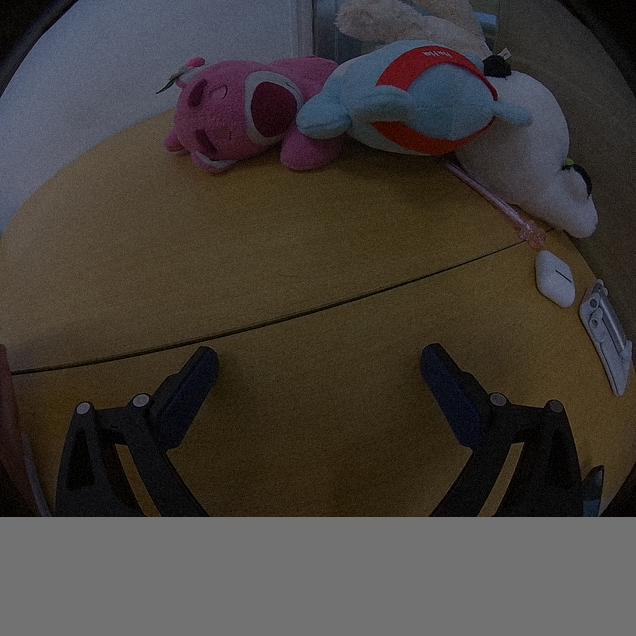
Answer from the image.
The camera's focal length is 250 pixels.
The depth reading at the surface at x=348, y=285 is 0.13 m.
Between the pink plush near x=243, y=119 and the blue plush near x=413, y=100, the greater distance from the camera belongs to the pink plush.
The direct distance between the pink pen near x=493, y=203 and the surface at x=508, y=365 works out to 0.15 m.
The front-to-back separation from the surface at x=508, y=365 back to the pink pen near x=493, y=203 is 0.07 m.
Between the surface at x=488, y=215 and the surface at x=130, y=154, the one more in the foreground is the surface at x=488, y=215.
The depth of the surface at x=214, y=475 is 0.07 m.
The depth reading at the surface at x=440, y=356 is 0.09 m.
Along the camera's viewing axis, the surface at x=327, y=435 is 0.09 m out.
